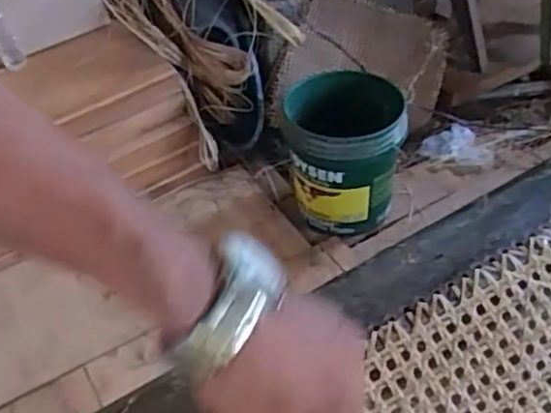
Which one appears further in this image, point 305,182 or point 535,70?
point 535,70

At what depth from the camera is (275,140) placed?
6.019ft

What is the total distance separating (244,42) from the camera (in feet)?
5.75

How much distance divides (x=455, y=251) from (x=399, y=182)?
1404 millimetres

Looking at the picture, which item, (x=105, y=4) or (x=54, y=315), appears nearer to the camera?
(x=54, y=315)

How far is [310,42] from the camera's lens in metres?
1.79

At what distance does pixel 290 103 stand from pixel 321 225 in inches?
12.49

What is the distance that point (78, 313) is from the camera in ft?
5.11

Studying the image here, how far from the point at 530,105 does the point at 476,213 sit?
1.80m

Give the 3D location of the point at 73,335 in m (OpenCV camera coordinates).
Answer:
(-0.469, 0.299, 1.538)

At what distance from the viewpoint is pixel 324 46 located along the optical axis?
1812mm

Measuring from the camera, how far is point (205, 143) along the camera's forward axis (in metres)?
1.77

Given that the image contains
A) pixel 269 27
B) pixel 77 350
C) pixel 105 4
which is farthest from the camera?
pixel 105 4

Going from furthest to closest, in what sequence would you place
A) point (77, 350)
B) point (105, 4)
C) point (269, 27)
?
1. point (105, 4)
2. point (269, 27)
3. point (77, 350)

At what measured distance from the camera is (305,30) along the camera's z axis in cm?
177.1

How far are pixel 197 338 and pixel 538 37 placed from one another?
6.900 feet

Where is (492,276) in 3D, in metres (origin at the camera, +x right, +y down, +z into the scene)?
(0.151, 0.049, 0.455)

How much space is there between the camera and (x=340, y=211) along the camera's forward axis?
162.8 cm

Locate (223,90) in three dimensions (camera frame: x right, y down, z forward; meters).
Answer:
(-0.141, -0.314, 1.791)

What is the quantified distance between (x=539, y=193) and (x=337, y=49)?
1397mm

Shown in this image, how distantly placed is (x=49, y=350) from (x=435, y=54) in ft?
4.23

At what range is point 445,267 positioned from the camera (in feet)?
1.52
